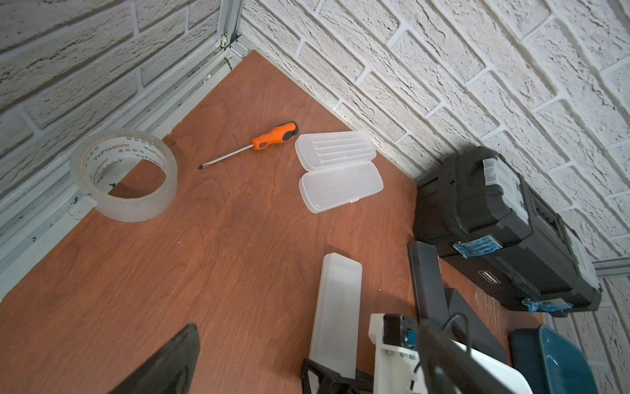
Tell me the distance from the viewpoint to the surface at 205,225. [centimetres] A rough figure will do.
About 32 centimetres.

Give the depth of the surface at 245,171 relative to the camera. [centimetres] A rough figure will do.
About 38 centimetres.

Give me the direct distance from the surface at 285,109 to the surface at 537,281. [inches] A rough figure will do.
Best guess: 26 inches.

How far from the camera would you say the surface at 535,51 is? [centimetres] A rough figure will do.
I'd say 38 centimetres.

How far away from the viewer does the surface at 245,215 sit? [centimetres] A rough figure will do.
Its depth is about 35 centimetres.

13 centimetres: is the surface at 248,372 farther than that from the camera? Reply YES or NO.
YES

